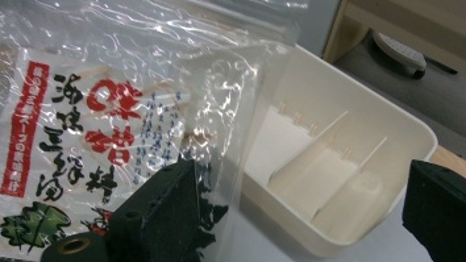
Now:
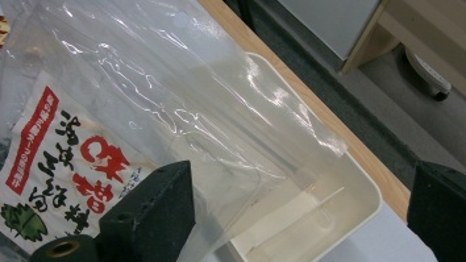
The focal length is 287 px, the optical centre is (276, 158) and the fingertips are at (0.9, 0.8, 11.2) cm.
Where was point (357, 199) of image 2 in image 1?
[404, 145]
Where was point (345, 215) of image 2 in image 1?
[391, 172]
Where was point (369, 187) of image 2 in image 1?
[415, 127]
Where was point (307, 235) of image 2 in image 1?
[357, 200]
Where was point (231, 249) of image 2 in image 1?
[290, 220]
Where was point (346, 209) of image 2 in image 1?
[391, 164]
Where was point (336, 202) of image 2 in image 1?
[379, 157]
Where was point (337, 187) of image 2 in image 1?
[378, 140]
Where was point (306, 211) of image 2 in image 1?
[347, 177]
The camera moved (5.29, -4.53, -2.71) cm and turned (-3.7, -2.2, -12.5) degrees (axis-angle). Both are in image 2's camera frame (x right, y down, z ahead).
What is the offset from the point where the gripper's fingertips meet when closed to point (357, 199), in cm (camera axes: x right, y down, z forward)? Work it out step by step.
In image 1: (404, 145)
Lens distortion: small
Corrected for the turn = (404, 145) rotated by (3.7, 2.2, 12.5) degrees = (419, 156)
Parallax in x = 419 - 357 = 62 px
Pixels from centre = 419 - 276 = 143 px
Depth = (focal length · move right - pixels from centre · move ahead) / parallax = (287 · 5.29 - 143 · (-2.71)) / 62 = (1518.23 - (-387.53)) / 62 = 1905.76 / 62 = 30.7 cm
Right of the camera = (x - centre x) · depth / focal length = (357 - 276) · 30.7 / 287 = 8.7 cm
Down from the camera = (y - centre y) · depth / focal length = (199 - 158) · 30.7 / 287 = 4.4 cm
From the fingertips = (right, down, depth) - fingertips = (8.7, 4.4, 30.7) - (0.9, 0.8, 11.2) = (7.8, 3.6, 19.5) cm
Between the fingers? no
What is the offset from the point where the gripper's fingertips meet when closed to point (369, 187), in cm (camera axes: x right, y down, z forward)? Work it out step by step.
In image 1: (415, 127)
Lens distortion: small
Corrected for the turn = (415, 127) rotated by (3.7, 2.2, 12.5) degrees = (435, 140)
Parallax in x = 435 - 369 = 66 px
Pixels from centre = 435 - 276 = 159 px
Depth = (focal length · move right - pixels from centre · move ahead) / parallax = (287 · 5.29 - 159 · (-2.71)) / 66 = (1518.23 - (-430.89)) / 66 = 1949.12 / 66 = 29.5 cm
Right of the camera = (x - centre x) · depth / focal length = (369 - 276) · 29.5 / 287 = 9.6 cm
Down from the camera = (y - centre y) · depth / focal length = (187 - 158) · 29.5 / 287 = 3.0 cm
From the fingertips = (right, down, depth) - fingertips = (9.6, 3.0, 29.5) - (0.9, 0.8, 11.2) = (8.7, 2.2, 18.3) cm
Between the fingers? no
